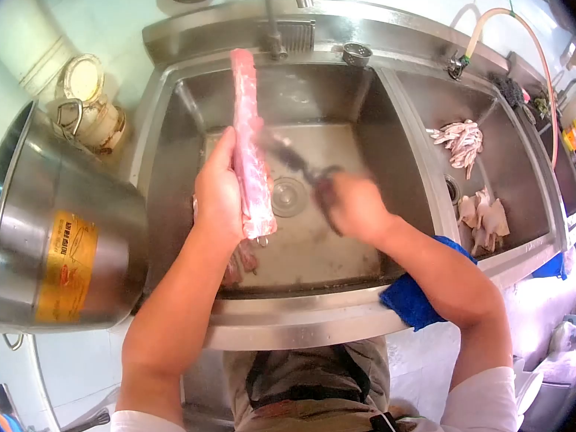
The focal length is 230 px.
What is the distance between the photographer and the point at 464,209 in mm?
592

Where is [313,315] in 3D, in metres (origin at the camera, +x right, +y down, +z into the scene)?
(0.055, 0.206, 0.441)

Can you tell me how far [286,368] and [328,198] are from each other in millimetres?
376

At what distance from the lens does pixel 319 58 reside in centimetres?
46.0

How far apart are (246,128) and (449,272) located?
306mm

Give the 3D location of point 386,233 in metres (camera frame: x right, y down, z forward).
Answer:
(0.135, 0.024, 0.291)

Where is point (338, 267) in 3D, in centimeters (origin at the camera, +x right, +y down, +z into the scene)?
(12.7, 12.8, 55.1)

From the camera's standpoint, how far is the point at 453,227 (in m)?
0.33

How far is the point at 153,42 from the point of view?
0.40 metres

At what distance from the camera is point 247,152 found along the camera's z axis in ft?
0.74

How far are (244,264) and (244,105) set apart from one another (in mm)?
409

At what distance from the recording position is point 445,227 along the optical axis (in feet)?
1.09

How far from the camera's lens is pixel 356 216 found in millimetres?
298

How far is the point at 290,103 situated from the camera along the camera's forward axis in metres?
0.60

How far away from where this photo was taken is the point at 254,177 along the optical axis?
0.23 metres
